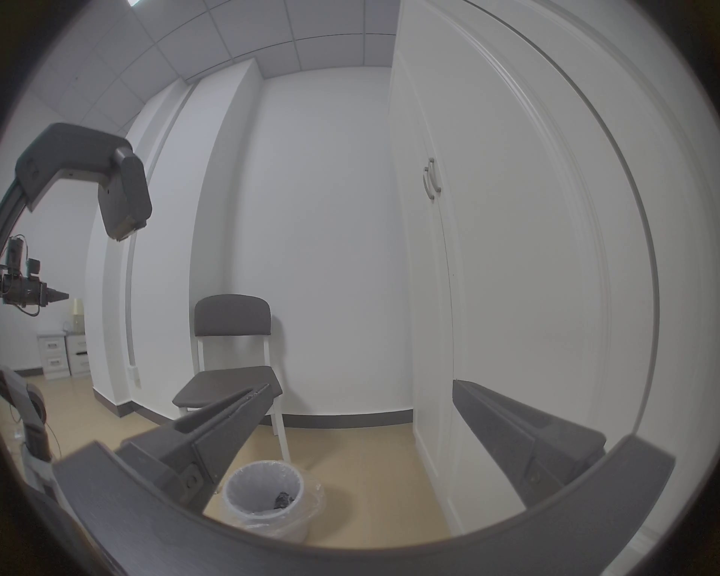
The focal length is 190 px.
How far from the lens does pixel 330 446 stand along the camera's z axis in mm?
823

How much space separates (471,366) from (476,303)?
134mm

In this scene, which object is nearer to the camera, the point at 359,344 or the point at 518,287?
the point at 518,287

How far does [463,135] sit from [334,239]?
848 millimetres

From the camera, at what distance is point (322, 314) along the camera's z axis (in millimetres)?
1041

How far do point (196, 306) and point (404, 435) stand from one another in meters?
1.258

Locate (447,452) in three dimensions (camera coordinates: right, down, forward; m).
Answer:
(0.240, 0.453, 0.413)

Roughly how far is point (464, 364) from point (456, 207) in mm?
345

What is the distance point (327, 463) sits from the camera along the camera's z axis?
698mm

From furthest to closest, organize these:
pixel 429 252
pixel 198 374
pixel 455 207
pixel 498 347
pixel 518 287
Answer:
pixel 198 374, pixel 429 252, pixel 455 207, pixel 498 347, pixel 518 287

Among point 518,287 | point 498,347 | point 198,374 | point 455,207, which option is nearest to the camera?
point 518,287

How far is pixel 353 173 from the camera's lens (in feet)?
3.605

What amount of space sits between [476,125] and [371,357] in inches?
40.73

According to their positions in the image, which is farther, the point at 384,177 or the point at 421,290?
the point at 384,177

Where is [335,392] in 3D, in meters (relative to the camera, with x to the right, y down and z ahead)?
(-0.140, 0.584, 1.012)

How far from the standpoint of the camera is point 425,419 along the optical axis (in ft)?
2.008

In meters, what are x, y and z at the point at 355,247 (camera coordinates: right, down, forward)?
(-0.029, -0.228, 1.066)

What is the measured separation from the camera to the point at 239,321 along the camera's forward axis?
86.3cm

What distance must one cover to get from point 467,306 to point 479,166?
0.272m

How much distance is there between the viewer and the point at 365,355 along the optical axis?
3.374ft

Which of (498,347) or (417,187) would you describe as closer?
(498,347)

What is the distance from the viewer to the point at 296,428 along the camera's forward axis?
0.972m

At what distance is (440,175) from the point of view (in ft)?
1.390
